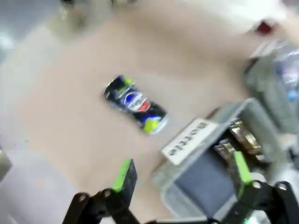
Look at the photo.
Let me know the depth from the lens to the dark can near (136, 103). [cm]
That's 32.0 centimeters.
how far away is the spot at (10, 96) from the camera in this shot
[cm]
About 33.2 centimeters from the camera.
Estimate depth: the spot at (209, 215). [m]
I'd estimate 0.346 meters.
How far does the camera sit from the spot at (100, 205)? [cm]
Looks like 9.1 centimeters.
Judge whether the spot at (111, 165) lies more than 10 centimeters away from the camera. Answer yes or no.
Yes.
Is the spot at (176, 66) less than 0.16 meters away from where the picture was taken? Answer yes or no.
No.
